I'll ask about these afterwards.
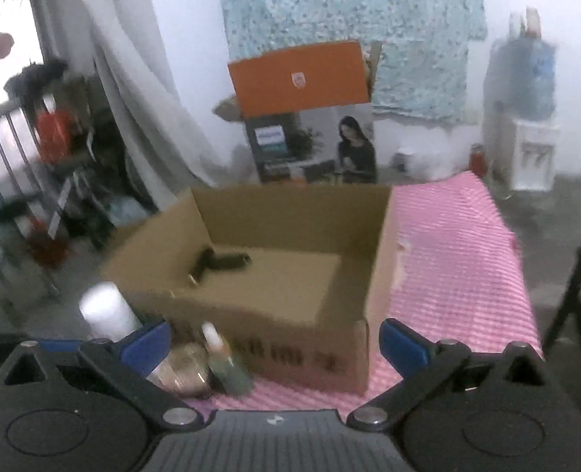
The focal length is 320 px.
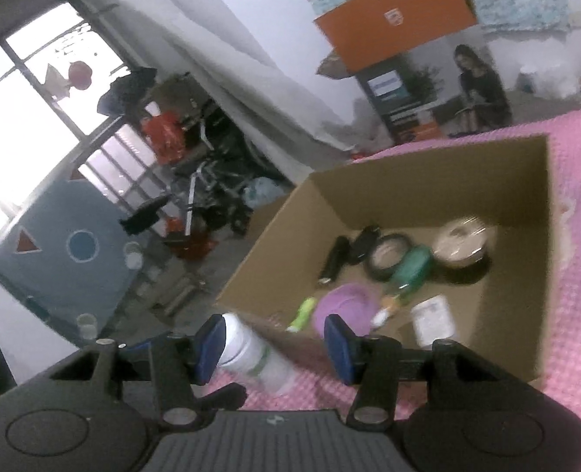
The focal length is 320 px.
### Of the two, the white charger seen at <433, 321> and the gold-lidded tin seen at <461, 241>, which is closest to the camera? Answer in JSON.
{"value": "white charger"}

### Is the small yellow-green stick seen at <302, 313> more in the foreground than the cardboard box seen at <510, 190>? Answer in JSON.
{"value": false}

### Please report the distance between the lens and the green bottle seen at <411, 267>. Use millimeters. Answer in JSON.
{"value_mm": 318}

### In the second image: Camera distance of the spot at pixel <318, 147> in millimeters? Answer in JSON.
{"value_mm": 1345}

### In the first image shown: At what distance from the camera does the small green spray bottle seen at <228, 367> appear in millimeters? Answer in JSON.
{"value_mm": 273}

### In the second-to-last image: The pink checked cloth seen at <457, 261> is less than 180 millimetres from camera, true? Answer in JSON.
{"value": false}

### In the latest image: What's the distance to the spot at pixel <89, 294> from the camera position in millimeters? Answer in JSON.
{"value_mm": 1806}

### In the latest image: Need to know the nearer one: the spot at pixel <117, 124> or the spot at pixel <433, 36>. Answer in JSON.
{"value": "spot at pixel <433, 36>"}

